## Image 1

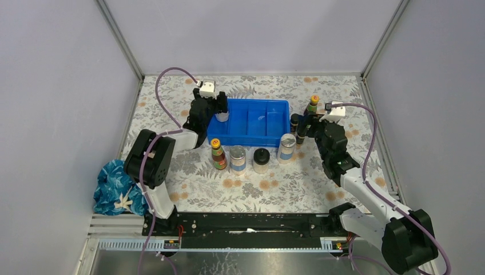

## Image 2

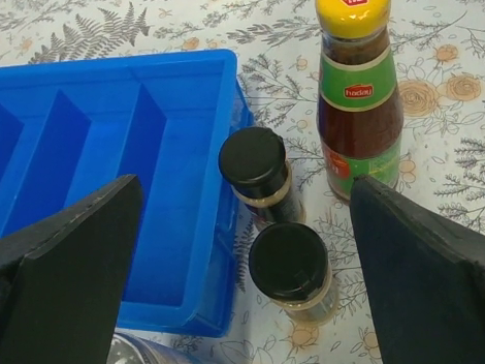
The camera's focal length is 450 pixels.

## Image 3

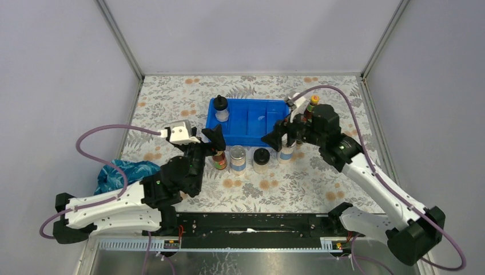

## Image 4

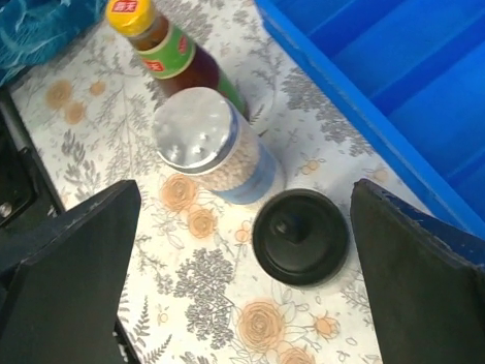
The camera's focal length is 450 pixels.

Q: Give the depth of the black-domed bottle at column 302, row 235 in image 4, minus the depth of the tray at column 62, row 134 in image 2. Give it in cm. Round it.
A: -13 centimeters
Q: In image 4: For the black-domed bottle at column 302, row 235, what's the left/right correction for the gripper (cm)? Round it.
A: right 4 centimeters
